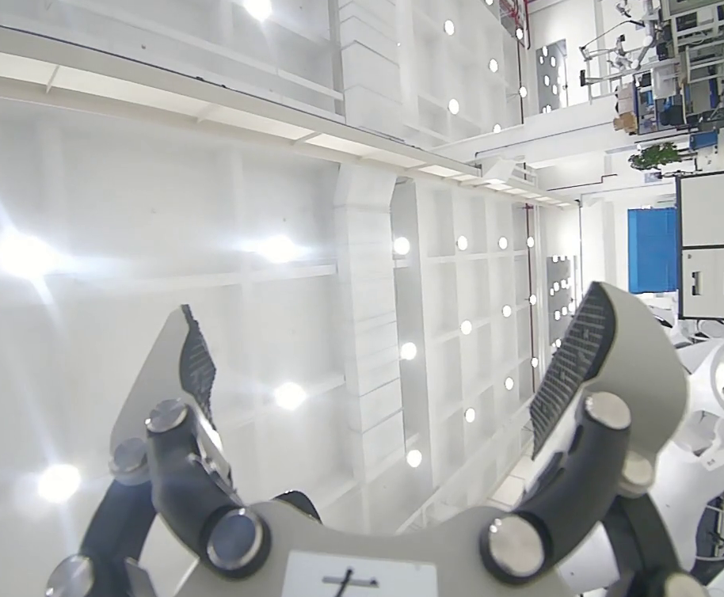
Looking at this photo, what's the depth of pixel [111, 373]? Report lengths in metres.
Roughly 3.601 m.

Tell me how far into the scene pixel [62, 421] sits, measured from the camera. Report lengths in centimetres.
Approximately 335.4 cm.

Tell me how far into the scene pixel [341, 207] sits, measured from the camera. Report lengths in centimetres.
Depth: 526.0 cm.

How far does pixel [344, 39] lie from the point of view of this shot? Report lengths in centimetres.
510.9 cm from the camera.

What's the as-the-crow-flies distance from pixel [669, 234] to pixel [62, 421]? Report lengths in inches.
189.8 in

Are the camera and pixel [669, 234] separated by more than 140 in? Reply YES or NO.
NO.

